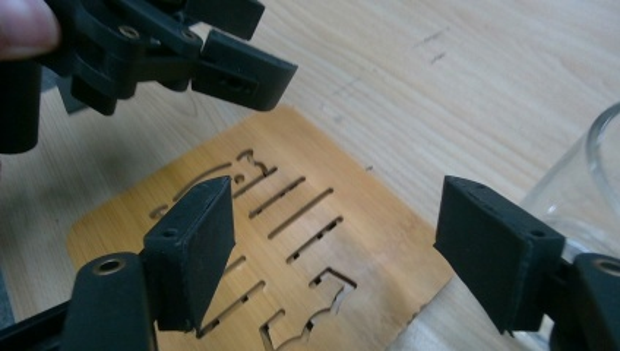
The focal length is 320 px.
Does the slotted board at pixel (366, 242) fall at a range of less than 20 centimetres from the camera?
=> yes
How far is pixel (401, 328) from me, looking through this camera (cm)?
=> 12.8 centimetres
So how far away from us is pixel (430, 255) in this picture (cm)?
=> 14.4 centimetres
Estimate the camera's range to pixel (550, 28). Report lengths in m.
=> 0.258 metres
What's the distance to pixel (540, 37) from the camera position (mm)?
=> 252 millimetres
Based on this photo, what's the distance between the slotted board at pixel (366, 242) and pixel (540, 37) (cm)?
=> 23.6 centimetres
